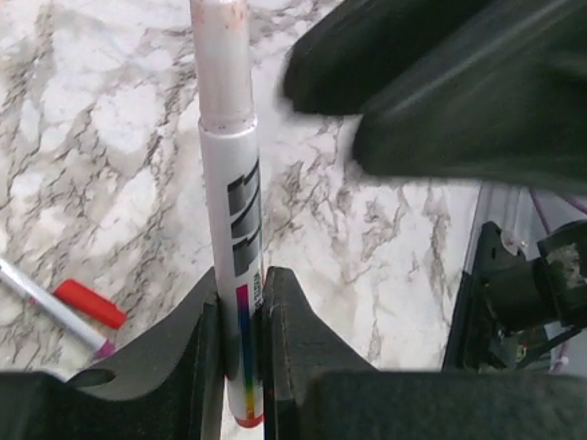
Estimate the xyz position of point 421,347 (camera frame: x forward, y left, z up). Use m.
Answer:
(0.457, -0.110, -0.109)

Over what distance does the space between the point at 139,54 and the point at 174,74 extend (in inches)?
1.17

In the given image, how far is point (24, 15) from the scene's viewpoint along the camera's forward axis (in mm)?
341

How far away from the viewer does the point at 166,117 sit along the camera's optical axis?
382mm

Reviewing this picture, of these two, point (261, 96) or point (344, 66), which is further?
point (261, 96)

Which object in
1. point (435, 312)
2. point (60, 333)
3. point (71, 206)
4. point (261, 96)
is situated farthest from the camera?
point (435, 312)

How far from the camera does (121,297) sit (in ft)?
1.017

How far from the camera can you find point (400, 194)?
52.4 cm

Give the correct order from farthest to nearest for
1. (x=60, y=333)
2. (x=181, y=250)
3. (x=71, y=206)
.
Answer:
(x=181, y=250) > (x=71, y=206) > (x=60, y=333)

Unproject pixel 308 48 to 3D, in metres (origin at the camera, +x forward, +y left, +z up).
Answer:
(0.093, -0.003, 0.031)

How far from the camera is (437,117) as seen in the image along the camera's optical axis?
0.264ft

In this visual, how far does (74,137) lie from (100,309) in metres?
0.115

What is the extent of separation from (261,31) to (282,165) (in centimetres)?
14.3

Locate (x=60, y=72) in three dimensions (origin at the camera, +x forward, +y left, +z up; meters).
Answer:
(0.341, 0.155, 0.098)

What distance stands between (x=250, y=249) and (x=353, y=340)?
1.078 feet

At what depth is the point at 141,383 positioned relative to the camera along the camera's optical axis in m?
0.070

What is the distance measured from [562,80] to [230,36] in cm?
5.8

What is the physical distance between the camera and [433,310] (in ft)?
1.600

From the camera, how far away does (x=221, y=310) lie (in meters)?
0.112

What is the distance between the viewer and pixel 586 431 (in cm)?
3.2

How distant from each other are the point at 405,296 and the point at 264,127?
19.4cm

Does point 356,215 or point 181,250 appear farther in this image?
point 356,215

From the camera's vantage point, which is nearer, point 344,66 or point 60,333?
point 344,66
